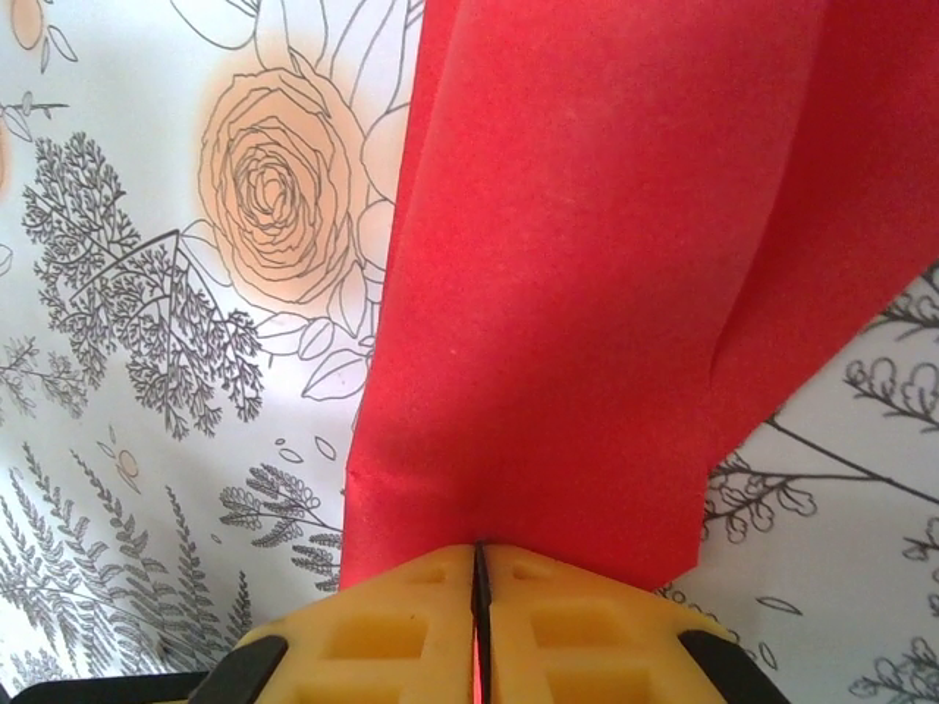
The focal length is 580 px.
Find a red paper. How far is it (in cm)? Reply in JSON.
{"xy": [663, 198], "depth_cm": 6.4}
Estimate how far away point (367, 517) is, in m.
0.10
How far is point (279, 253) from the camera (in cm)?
10.0
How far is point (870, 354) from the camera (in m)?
0.06
